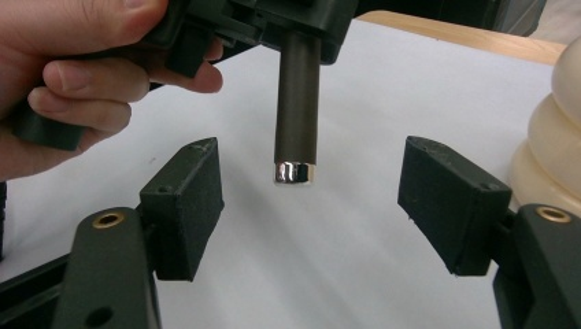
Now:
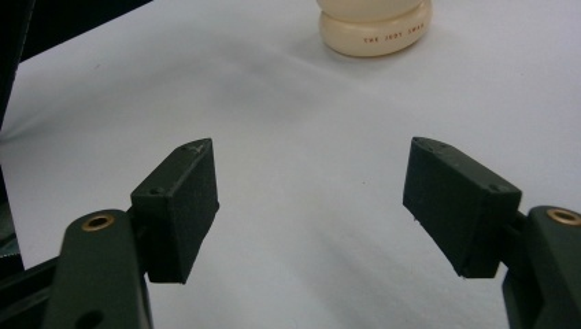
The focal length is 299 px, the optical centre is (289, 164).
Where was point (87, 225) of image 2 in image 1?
on the gripper
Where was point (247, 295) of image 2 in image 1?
out of view
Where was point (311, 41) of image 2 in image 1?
hidden
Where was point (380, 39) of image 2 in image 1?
out of view
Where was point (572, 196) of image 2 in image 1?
out of view
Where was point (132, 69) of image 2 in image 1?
hidden
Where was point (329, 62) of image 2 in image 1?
hidden
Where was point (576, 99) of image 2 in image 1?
out of view
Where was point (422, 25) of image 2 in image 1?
out of view
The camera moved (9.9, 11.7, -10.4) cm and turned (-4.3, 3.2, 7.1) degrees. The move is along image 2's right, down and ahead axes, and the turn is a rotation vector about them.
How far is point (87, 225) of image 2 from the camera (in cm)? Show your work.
In image 1: it moves with the camera, so can't triangulate
Depth by eye ≈ 6.8 cm
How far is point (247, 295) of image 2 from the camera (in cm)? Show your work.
In image 1: out of view, so can't triangulate
Depth by eye ≈ 15.3 cm
